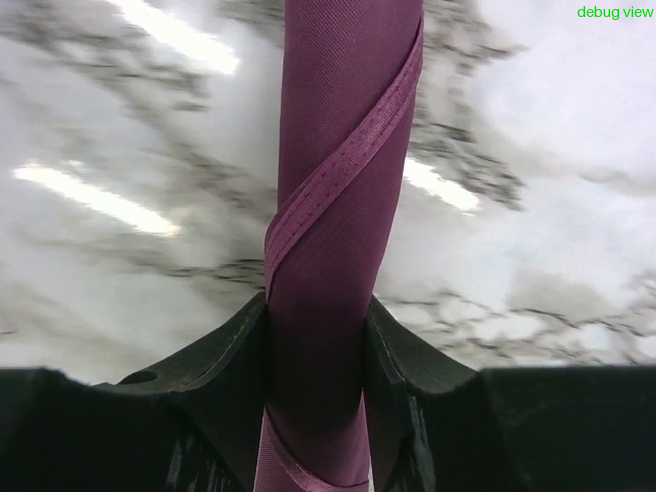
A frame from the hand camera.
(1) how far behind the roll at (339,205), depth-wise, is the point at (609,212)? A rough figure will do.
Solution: My estimate is 61 millimeters.
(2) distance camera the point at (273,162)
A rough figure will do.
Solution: Close to 135 millimeters.
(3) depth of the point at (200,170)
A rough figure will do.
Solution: The depth is 132 millimeters.
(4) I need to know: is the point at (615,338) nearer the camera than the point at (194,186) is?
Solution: No.
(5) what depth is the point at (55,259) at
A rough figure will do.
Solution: I'd estimate 134 millimeters.
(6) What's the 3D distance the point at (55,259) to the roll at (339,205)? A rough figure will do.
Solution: Estimated: 100 millimeters.
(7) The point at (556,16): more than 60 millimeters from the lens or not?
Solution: Yes.
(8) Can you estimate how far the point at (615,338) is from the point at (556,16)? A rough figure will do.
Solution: Somewhere around 148 millimeters.
